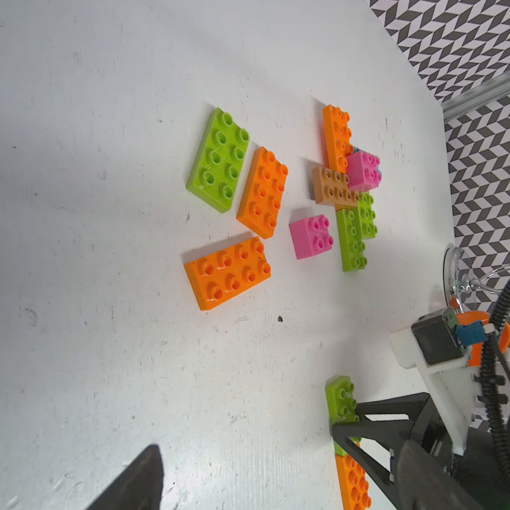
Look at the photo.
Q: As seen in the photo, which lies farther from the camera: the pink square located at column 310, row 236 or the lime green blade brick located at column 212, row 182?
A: pink square
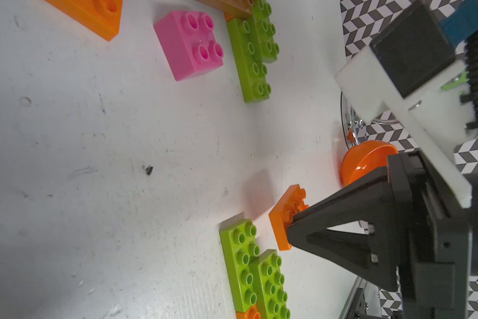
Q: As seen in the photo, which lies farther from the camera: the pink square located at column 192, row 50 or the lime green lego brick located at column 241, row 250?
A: lime green lego brick
